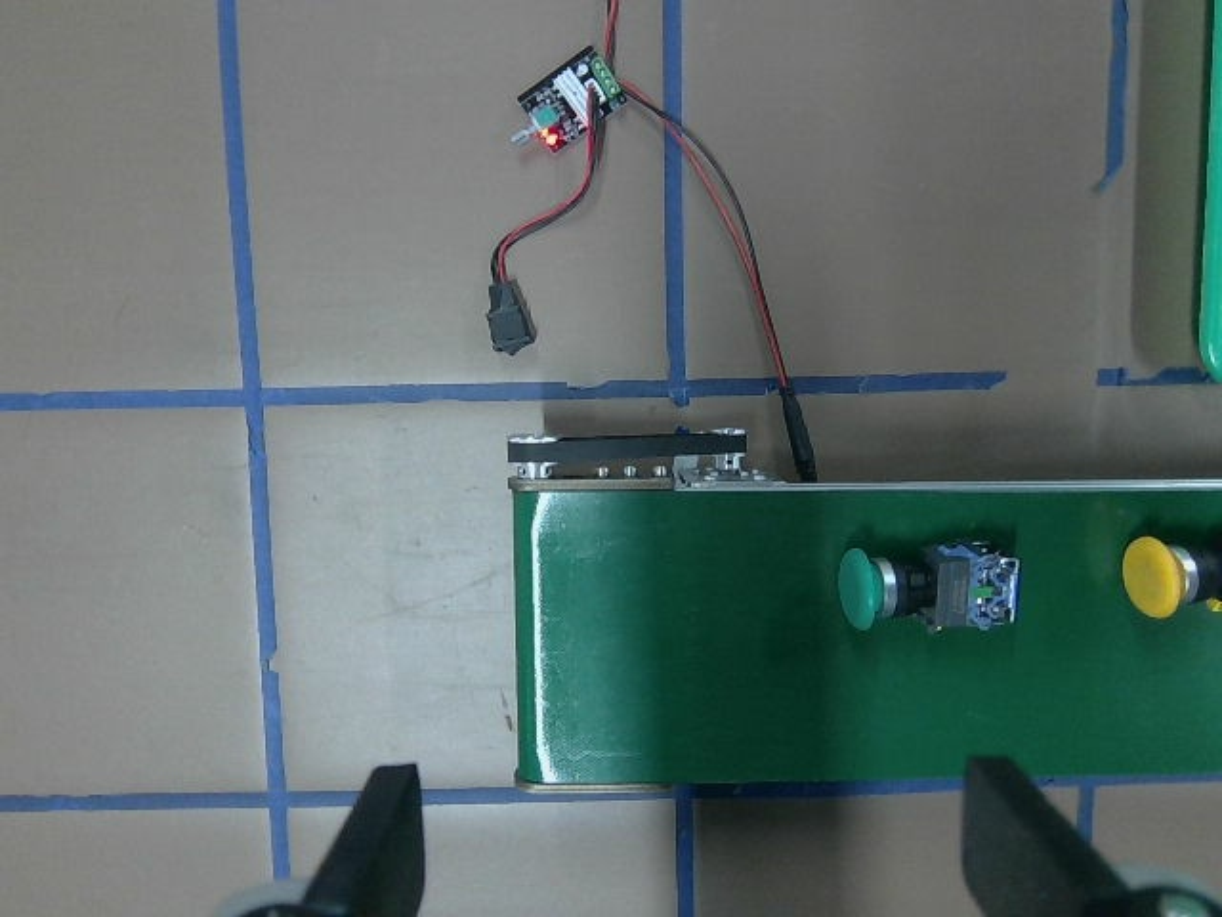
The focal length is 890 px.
**Question:** If the green button at column 860, row 581 is struck on the side facing toward the yellow button at column 1156, row 587, which way does it get knocked from the camera's view, right or left?
**Answer:** left

**Question:** A box must be placed so both the green button at column 860, row 581 and the yellow button at column 1156, row 587 are to its right in the image. Which one should it sit just beside, the yellow button at column 1156, row 587 or the green button at column 860, row 581?
**Answer:** the green button

